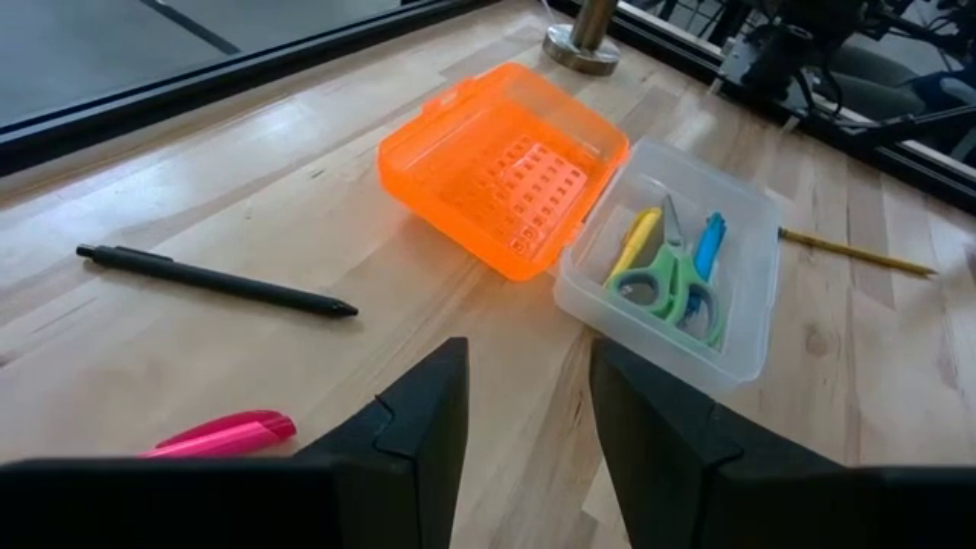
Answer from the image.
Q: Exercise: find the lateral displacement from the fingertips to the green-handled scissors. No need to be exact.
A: Estimate: 114 millimeters to the right.
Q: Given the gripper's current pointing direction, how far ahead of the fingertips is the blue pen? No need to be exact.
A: Close to 267 millimeters.
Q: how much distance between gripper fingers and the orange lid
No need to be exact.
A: It's 324 millimeters.
